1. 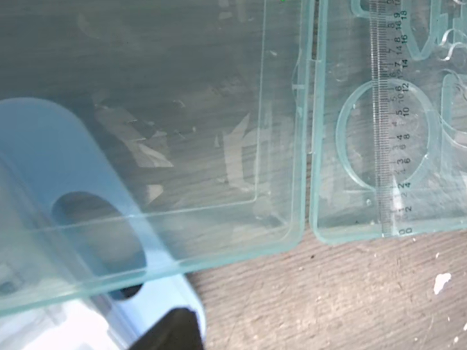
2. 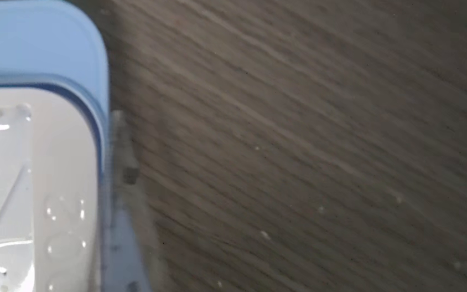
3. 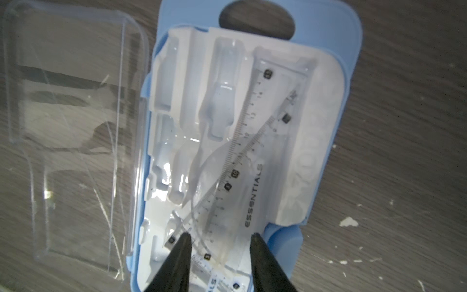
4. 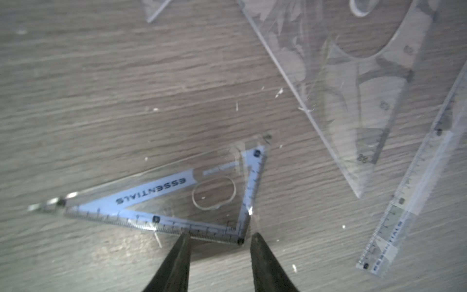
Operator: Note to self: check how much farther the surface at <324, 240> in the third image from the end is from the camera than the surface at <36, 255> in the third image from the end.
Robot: 0.043m
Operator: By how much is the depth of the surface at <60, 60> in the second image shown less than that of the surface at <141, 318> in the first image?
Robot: 0.081m
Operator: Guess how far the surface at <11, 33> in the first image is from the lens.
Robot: 0.164m
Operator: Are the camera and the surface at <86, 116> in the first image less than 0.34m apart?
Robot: yes
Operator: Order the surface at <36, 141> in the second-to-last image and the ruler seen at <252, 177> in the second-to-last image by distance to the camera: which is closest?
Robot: the ruler seen at <252, 177> in the second-to-last image
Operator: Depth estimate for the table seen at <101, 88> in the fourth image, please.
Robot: 0.081m
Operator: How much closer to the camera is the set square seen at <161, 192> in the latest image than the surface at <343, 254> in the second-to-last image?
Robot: 0.020m
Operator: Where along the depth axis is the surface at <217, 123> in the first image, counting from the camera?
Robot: 0.177m
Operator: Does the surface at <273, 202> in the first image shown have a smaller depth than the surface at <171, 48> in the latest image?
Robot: no
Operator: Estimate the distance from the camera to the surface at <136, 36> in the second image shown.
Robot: 0.110m
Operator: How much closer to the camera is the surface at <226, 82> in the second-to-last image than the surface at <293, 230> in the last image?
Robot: 0.022m
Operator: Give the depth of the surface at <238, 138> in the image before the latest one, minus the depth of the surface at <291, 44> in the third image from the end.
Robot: -0.035m
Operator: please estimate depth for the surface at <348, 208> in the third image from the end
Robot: 0.127m
